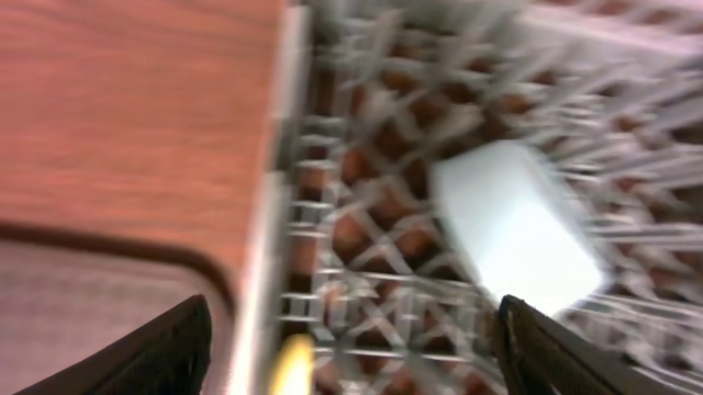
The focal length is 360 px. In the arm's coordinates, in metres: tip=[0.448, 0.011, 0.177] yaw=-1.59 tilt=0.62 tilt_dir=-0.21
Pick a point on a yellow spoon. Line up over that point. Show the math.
Yellow spoon: pixel (291, 379)
Spot straight below the gripper: (316, 284)
Error right in the picture: about -0.016 m
Error up in the picture: about -0.058 m
Picture right, in the arm's axes = (cos(yaw), sin(yaw)) = (cos(-1.59), sin(-1.59)) = (-0.019, -1.000)
Picture up, in the arm's axes = (-sin(yaw), cos(yaw)) = (1.000, -0.019)
Move = error right * picture right + error up * picture up = -0.016 * (-0.019, -1.000) + (-0.058) * (1.000, -0.019) = (-0.058, 0.017) m
Target = tip + move = (0.448, 0.011) + (-0.058, 0.017) = (0.390, 0.028) m
Length of the move = sqrt((-0.058)^2 + 0.017^2) = 0.060 m
Already lined up (within 0.02 m)? 0.060 >= 0.02, so no
